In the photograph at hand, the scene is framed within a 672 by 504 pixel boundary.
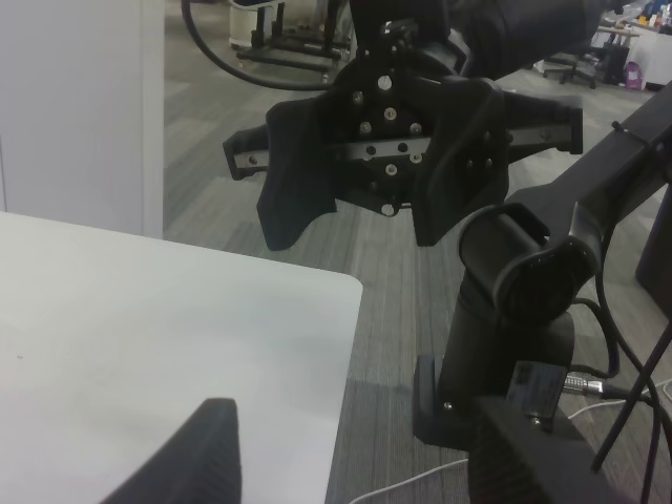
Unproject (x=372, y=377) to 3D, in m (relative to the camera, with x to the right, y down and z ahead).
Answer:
(0.087, 0.307, 1.547)

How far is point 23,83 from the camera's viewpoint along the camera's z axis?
1.082m

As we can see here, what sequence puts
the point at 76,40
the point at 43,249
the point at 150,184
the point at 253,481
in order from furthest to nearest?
the point at 150,184 → the point at 76,40 → the point at 43,249 → the point at 253,481

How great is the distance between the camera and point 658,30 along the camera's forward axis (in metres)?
4.473

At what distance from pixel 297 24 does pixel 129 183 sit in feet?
12.541

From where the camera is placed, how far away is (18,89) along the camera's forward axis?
1.072 m

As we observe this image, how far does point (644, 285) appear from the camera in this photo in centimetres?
220.2

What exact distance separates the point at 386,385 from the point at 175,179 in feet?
4.448

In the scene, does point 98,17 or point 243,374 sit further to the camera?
point 98,17

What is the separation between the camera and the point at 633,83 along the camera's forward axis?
183.53 inches

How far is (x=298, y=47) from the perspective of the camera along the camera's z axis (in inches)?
188.76

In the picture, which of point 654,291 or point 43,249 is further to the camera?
point 654,291

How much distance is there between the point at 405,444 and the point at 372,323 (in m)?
0.432

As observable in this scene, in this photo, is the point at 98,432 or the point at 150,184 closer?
the point at 98,432

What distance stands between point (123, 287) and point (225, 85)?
3.158 meters

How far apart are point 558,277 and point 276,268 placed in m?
0.332

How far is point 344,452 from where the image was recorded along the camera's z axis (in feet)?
4.361

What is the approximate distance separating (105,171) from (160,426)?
1.046 metres

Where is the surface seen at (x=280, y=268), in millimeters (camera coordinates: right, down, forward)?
(-58, 18, 670)

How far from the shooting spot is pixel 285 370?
20.76 inches

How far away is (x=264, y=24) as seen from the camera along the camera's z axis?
184.20 inches

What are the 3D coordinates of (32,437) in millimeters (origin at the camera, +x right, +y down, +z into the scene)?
(-203, 125, 431)

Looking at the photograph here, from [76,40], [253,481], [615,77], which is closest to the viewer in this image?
[253,481]
